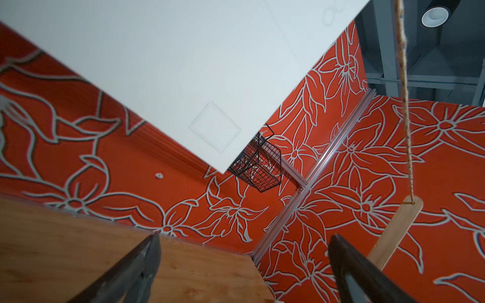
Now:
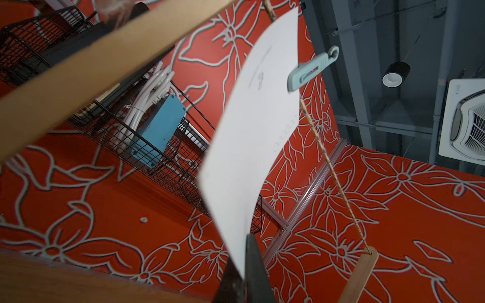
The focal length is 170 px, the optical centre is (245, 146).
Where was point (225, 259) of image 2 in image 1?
[244, 216]
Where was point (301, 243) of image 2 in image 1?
[322, 200]
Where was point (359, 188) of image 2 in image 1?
[389, 141]
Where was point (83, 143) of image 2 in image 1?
[82, 91]
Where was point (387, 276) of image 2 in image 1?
[419, 229]
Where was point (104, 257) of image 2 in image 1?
[125, 211]
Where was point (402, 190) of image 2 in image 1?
[443, 140]
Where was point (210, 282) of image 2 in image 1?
[231, 236]
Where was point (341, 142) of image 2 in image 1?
[369, 93]
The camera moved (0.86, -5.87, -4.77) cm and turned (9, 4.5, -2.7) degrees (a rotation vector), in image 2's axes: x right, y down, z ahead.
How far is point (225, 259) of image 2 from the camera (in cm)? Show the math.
Match in image 1: (244, 216)
Lens distortion: small, but non-square pixels can throw off triangulation
Depth ≈ 68.7 cm
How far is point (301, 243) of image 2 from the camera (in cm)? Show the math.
Match in image 1: (322, 200)
Lens distortion: small, but non-square pixels can throw off triangulation
Depth ≈ 77.9 cm
